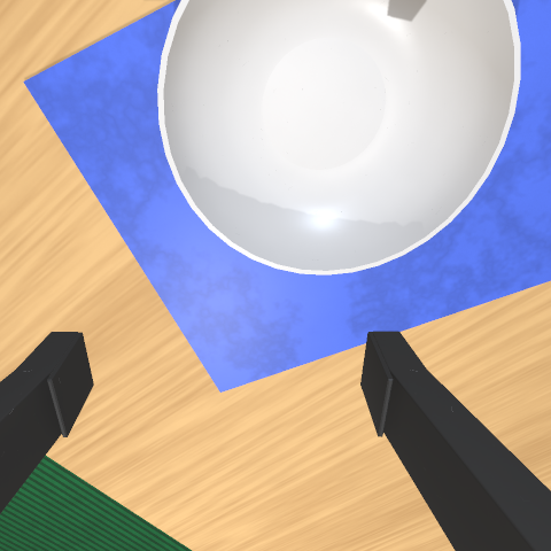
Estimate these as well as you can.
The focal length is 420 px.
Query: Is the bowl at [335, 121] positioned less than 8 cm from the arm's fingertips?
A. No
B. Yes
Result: A
